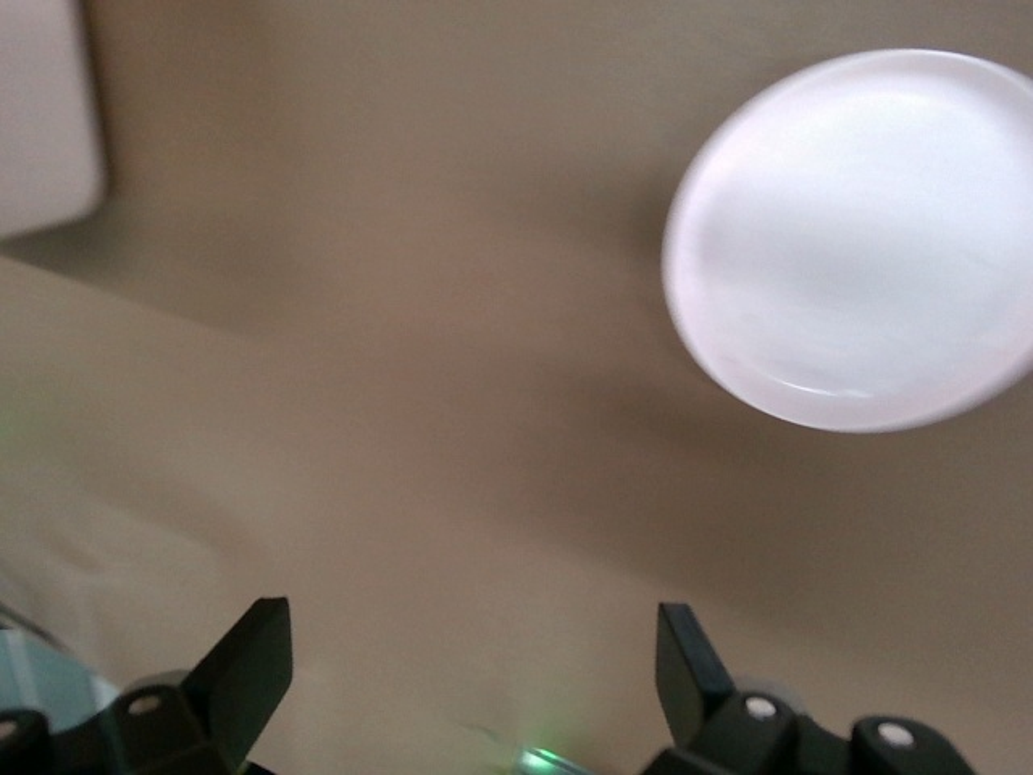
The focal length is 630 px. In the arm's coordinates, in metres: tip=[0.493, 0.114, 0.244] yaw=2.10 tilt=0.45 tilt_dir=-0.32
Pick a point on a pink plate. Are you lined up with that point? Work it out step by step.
Pink plate: pixel (854, 242)
Going straight down, the gripper lands at: (639, 335)
Error right in the image: about 0.107 m
Error up in the image: about 0.062 m
Image right, in the arm's axes = (cos(yaw), sin(yaw)) = (cos(2.10), sin(2.10)) = (-0.505, 0.863)
Image up, in the arm's axes = (-sin(yaw), cos(yaw)) = (-0.863, -0.505)
Move = error right * image right + error up * image up = 0.107 * (-0.505, 0.863) + 0.062 * (-0.863, -0.505) = (-0.108, 0.061) m
Goal = tip + move = (0.493, 0.114) + (-0.108, 0.061) = (0.385, 0.175) m
Distance to move = sqrt((-0.108)^2 + 0.061^2) = 0.124 m
Lined up (within 0.02 m)? 0.124 >= 0.02, so no
